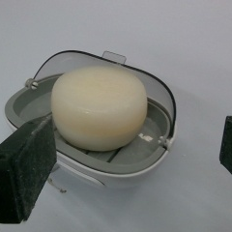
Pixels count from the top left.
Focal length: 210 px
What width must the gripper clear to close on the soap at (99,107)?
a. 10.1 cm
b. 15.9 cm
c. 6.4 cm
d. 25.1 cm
c. 6.4 cm
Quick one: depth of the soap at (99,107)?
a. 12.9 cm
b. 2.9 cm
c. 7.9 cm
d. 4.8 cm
a. 12.9 cm
